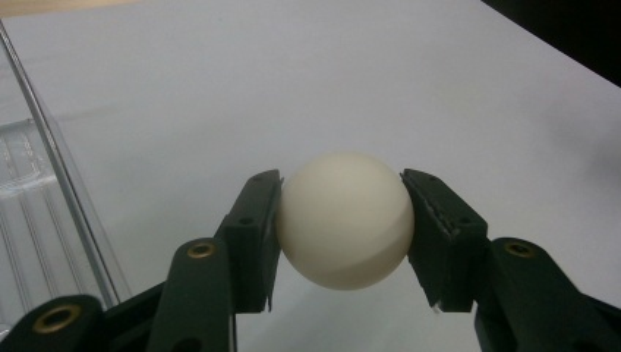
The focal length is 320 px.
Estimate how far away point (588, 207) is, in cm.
27.2
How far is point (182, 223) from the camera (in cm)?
18.5
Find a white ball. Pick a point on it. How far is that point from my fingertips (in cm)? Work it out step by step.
Where the fingertips would meet: pixel (337, 197), depth ≈ 11.4 cm
White ball: pixel (344, 220), depth ≈ 6.7 cm
Forward = object depth - fingertip depth = 6.7 - 11.4 = -4.7 cm
Right of the fingertips ≈ -0.2 cm
Down from the fingertips ≈ 0.2 cm
Distance = √(forward² + right² + down²) = √((-4.7)² + (-0.2)² + 0.2²) = 4.7 cm
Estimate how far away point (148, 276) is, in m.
0.17
